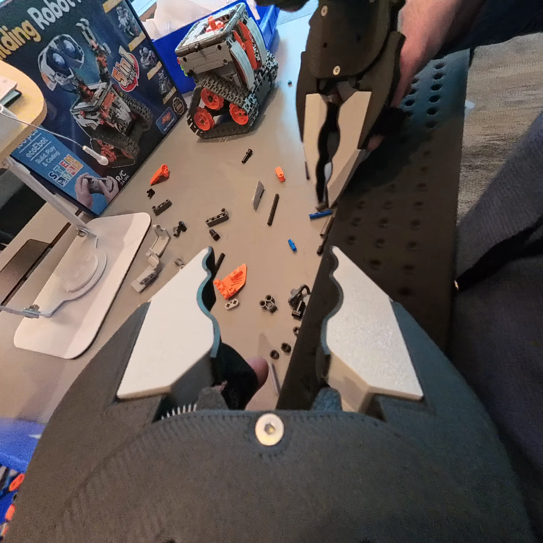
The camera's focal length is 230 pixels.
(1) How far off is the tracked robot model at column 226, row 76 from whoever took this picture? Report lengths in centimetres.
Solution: Around 35.3 centimetres.
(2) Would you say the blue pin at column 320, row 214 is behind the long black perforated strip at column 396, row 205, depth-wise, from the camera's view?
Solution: Yes.
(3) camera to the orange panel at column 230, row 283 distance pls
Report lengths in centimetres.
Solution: Around 25.0 centimetres.
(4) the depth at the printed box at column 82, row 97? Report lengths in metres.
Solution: Around 0.357 metres.
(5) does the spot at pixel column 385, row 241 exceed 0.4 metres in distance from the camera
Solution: No.
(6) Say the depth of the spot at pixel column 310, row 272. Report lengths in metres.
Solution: Around 0.228 metres.
